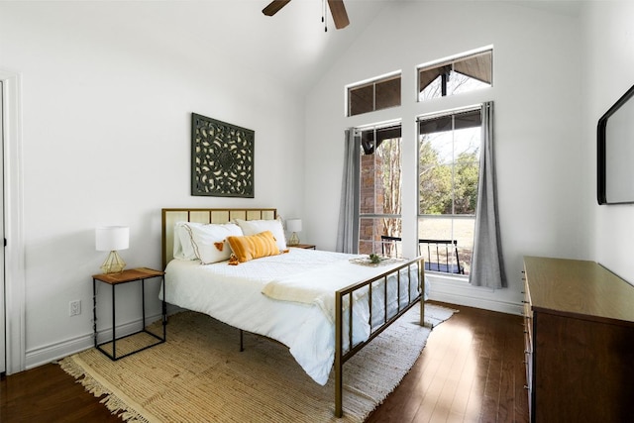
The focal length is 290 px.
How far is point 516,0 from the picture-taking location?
10.5 feet

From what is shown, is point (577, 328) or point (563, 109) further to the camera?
point (563, 109)

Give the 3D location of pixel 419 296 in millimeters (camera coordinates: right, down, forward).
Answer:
(991, 823, 2850)

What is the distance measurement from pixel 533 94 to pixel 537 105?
0.42ft

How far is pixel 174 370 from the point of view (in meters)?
2.13

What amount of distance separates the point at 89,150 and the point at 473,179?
4.04 metres

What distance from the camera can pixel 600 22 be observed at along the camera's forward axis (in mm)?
2252

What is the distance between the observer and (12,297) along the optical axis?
2107mm

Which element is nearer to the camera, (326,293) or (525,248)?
(326,293)

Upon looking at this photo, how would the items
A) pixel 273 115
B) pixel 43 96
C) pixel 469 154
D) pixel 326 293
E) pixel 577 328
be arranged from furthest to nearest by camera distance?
pixel 273 115, pixel 469 154, pixel 43 96, pixel 326 293, pixel 577 328

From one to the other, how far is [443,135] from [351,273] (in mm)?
2549

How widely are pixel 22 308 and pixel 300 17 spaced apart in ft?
13.2

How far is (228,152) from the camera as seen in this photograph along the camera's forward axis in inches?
145

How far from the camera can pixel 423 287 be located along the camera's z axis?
291 centimetres

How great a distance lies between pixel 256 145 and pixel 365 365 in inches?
120

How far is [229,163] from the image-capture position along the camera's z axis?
146 inches

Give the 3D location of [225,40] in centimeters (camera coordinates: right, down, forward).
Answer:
(-108, -202, 348)

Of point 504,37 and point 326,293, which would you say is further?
point 504,37

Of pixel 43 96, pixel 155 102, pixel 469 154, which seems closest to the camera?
pixel 43 96

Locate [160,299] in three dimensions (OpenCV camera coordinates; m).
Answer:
(-1.52, 0.86, 2.88)

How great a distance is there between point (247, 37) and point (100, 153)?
2.16 m

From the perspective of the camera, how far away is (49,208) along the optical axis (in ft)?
7.47

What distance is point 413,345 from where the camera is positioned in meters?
2.53
